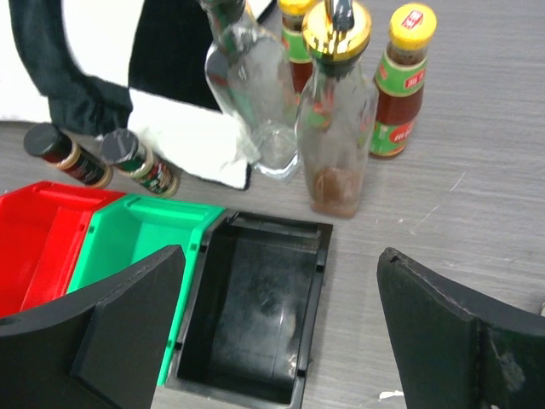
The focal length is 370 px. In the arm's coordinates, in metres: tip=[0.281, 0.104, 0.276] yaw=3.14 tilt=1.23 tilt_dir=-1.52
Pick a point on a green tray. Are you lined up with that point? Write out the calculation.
Green tray: at (141, 223)
Going straight down, the gripper lands at: (309, 302)
Offset right in the image ≈ -0.205 m
Offset up in the image ≈ 0.104 m
Image right, in the arm's axes = (cos(yaw), sin(yaw)) = (cos(3.14), sin(3.14)) = (-1.000, 0.002)
Image up, in the arm's axes = (-sin(yaw), cos(yaw)) = (-0.002, -1.000)
Move = offset right · image right + offset up · image up = -0.205 · (-1.000, 0.002) + 0.104 · (-0.002, -1.000) = (0.205, -0.104) m
Goal = tip + move = (0.281, 0.104) + (0.205, -0.104) = (0.486, 0.000) m
Length of the move = √(0.205² + (-0.104)²) = 0.230 m
Lined up (within 0.02 m)? 0.230 ≥ 0.02, so no
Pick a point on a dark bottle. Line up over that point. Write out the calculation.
Dark bottle: at (48, 145)
Going straight down, the gripper lands at: (309, 302)
Offset right in the image ≈ -0.260 m
Offset up in the image ≈ 0.158 m
Image right, in the arm's axes = (cos(yaw), sin(yaw)) = (cos(3.14), sin(3.14)) = (-1.000, 0.002)
Image up, in the arm's axes = (-sin(yaw), cos(yaw)) = (-0.002, -1.000)
Move = offset right · image right + offset up · image up = -0.260 · (-1.000, 0.002) + 0.158 · (-0.002, -1.000) = (0.260, -0.159) m
Goal = tip + move = (0.281, 0.104) + (0.260, -0.159) = (0.541, -0.055) m
Length of the move = √(0.260² + (-0.159)²) = 0.305 m
Lined up already (within 0.02 m)? 0.305 ≥ 0.02, so no
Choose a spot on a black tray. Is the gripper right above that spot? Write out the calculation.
Black tray: at (239, 362)
Going straight down, the gripper lands at: (309, 302)
Offset right in the image ≈ -0.080 m
Offset up in the image ≈ -0.052 m
Image right, in the arm's axes = (cos(yaw), sin(yaw)) = (cos(3.14), sin(3.14)) = (-1.000, 0.002)
Image up, in the arm's axes = (-sin(yaw), cos(yaw)) = (-0.002, -1.000)
Move = offset right · image right + offset up · image up = -0.080 · (-1.000, 0.002) + (-0.052) · (-0.002, -1.000) = (0.080, 0.052) m
Goal = tip + move = (0.281, 0.104) + (0.080, 0.052) = (0.361, 0.156) m
Length of the move = √(0.080² + 0.052²) = 0.095 m
Lined up (within 0.02 m)? 0.095 ≥ 0.02, so no
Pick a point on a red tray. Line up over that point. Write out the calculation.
Red tray: at (21, 266)
Going straight down, the gripper lands at: (309, 302)
Offset right in the image ≈ -0.340 m
Offset up in the image ≈ 0.051 m
Image right, in the arm's axes = (cos(yaw), sin(yaw)) = (cos(3.14), sin(3.14)) = (-1.000, 0.002)
Image up, in the arm's axes = (-sin(yaw), cos(yaw)) = (-0.002, -1.000)
Move = offset right · image right + offset up · image up = -0.340 · (-1.000, 0.002) + 0.051 · (-0.002, -1.000) = (0.340, -0.052) m
Goal = tip + move = (0.281, 0.104) + (0.340, -0.052) = (0.621, 0.052) m
Length of the move = √(0.340² + (-0.052)²) = 0.344 m
Lined up already (within 0.02 m)? 0.344 ≥ 0.02, so no
